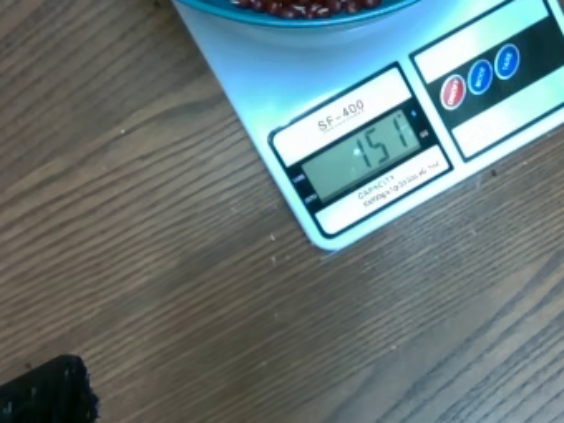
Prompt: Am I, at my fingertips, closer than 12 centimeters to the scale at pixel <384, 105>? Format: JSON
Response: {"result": false}

